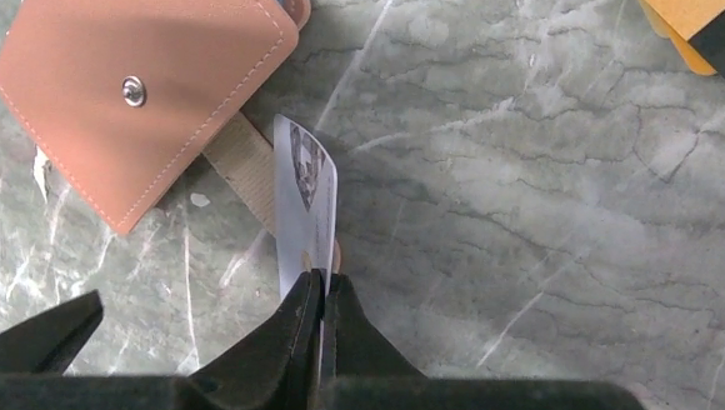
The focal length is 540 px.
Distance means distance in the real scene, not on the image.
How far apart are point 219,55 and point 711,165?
0.118 meters

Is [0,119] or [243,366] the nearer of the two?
[243,366]

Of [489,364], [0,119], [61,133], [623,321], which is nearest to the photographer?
[623,321]

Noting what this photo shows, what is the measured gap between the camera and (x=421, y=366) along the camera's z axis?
6.58 inches

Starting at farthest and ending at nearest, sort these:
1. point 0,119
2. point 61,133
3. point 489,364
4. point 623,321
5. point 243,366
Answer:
1. point 0,119
2. point 61,133
3. point 489,364
4. point 623,321
5. point 243,366

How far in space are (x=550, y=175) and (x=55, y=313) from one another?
131 millimetres

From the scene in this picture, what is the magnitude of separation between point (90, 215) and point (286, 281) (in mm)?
98

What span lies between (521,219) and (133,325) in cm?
17.3

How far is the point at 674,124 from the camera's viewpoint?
0.117 m

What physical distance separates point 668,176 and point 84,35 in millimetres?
160

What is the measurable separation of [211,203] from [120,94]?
0.046m

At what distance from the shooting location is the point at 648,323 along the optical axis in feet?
0.435

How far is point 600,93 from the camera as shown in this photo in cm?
12.1

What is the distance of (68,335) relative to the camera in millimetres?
130

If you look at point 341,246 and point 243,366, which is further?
point 341,246

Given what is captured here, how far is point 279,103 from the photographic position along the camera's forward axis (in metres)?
0.159

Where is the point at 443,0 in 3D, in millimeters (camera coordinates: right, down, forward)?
(19, -48, 129)

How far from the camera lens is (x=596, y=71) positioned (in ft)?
0.393

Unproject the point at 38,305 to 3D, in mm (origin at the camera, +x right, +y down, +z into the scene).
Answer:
(-160, 50, 261)

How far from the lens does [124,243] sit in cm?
21.3

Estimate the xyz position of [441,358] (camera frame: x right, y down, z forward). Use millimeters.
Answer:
(24, 46, 163)

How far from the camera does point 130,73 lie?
0.508 ft

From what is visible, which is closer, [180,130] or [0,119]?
[180,130]
